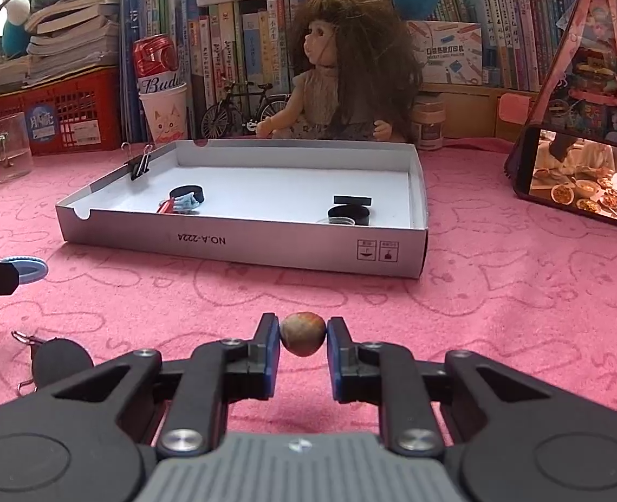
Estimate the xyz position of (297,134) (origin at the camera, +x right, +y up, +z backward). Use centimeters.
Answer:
(-1.6, 16.0, -54.2)

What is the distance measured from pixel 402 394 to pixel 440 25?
23.36 inches

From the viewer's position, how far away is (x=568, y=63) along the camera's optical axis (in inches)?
12.63

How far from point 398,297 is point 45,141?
2.473 feet

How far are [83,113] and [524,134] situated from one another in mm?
700

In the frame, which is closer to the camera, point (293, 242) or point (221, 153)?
point (293, 242)

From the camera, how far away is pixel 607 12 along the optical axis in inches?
10.53

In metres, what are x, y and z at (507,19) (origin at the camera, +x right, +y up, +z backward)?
(0.308, 0.347, -0.487)

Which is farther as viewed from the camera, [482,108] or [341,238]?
[482,108]

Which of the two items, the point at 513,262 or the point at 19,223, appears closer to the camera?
the point at 513,262

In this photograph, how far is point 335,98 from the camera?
1.663 feet

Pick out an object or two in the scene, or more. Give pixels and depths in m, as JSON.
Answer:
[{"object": "phone", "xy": [589, 183], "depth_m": 0.331}, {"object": "small brownish round stone", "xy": [303, 333], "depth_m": 0.129}, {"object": "tray", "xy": [253, 246], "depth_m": 0.272}, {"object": "black binder clip", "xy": [58, 362], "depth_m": 0.163}]

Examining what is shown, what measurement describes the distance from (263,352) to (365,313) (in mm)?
137

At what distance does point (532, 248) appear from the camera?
287 mm

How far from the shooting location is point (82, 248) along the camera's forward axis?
306 millimetres

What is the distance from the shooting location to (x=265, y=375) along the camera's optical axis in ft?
0.316

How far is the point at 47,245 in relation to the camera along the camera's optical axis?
312 millimetres

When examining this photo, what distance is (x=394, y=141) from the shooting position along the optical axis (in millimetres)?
485
